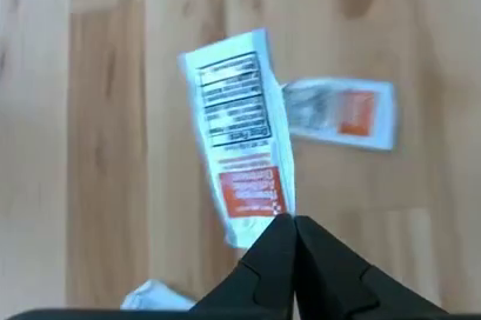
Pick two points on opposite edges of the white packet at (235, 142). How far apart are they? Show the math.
Actual size ≈ 2.6 cm
Edges: (203, 151), (287, 129)
Size in pixels = sqrt((287 - 203)^2 + (151 - 129)^2) = 87 px
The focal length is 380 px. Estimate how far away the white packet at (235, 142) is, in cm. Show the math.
Distance from the camera = focal length * actual size / size in pixels = 380 * 2.6 / 87 = 11.4 cm
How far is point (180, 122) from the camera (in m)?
0.190
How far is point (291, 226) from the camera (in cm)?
9.7
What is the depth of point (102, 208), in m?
0.190
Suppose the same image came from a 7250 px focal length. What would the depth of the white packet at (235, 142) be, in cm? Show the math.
Distance from the camera = focal length * actual size / size in pixels = 7250 * 2.6 / 87 = 216.7 cm
